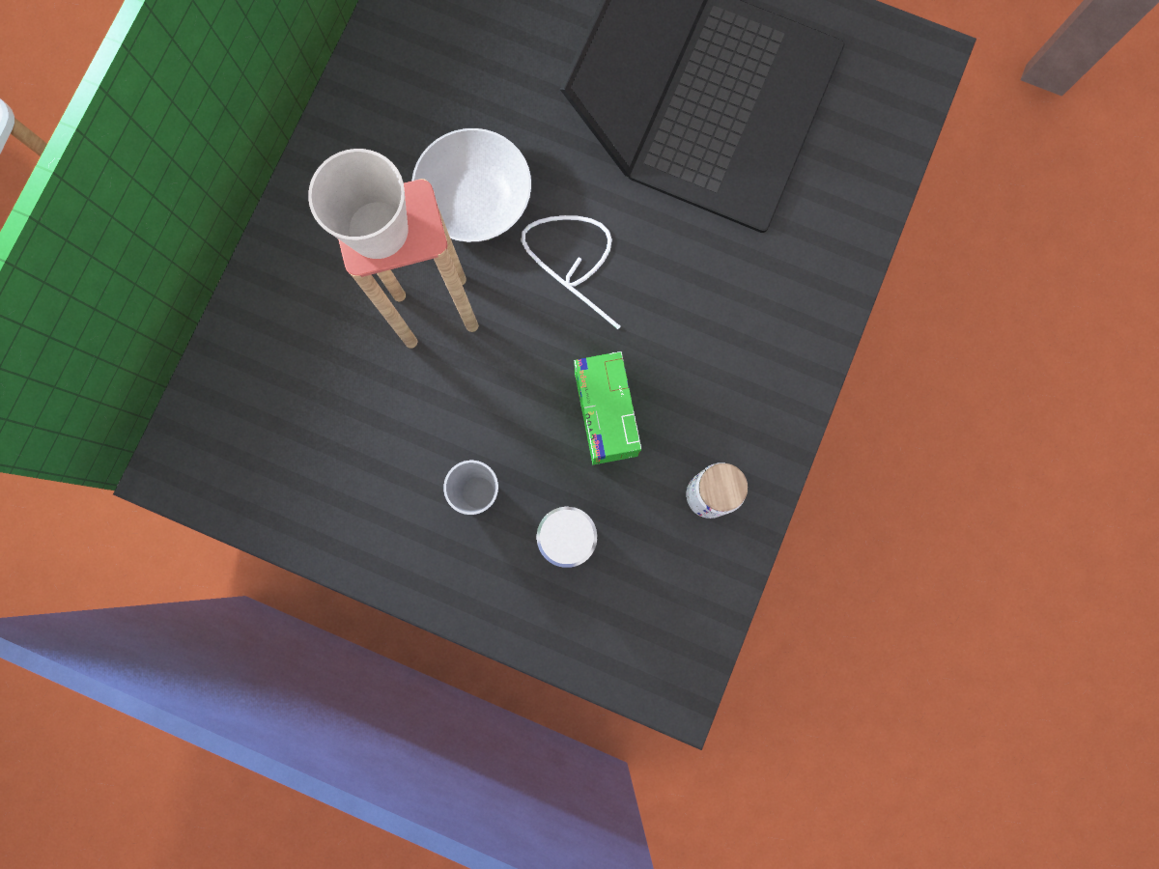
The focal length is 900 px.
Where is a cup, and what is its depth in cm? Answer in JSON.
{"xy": [470, 487], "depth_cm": 121.0}
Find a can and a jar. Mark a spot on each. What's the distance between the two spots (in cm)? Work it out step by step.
Can: at (566, 537), depth ≈ 109.5 cm
Jar: at (717, 490), depth ≈ 108.7 cm
Offset in the image plane ≈ 19.1 cm
Depth offset = 109.5 − 108.7 = 0.8 cm
Total distance = √(offset in the image plane² + depth offset²) = √(19.1² + 0.8²) = 19.1 cm
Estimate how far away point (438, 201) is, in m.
1.261
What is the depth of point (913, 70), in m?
1.303
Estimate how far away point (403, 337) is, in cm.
118.4
